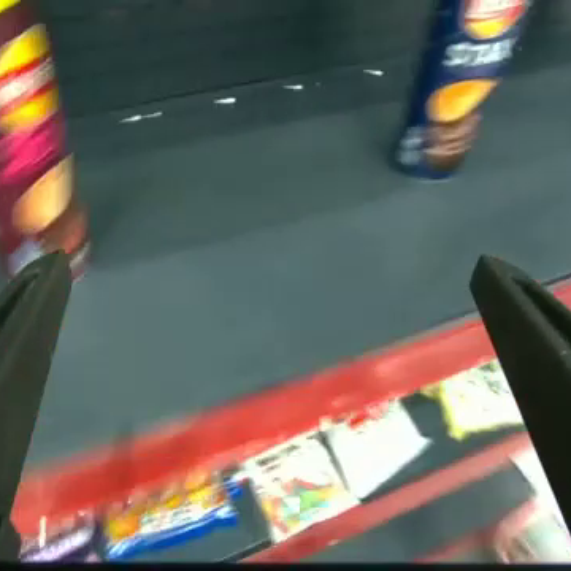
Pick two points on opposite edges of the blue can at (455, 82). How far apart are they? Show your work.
Actual size ~ 6.1 cm
Edges: (417, 68), (488, 94)
Size in pixels = sqrt((488 - 417)**2 + (94 - 68)**2) = 76 px
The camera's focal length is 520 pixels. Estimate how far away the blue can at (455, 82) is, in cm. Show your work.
Distance = focal length * actual size / size in pixels = 520 * 6.1 / 76 = 41.7 cm
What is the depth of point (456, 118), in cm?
42.9
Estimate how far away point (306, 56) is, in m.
0.513
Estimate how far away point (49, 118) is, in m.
0.303
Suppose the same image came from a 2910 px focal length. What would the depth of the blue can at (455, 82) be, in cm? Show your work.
Distance = focal length * actual size / size in pixels = 2910 * 6.1 / 76 = 233.6 cm
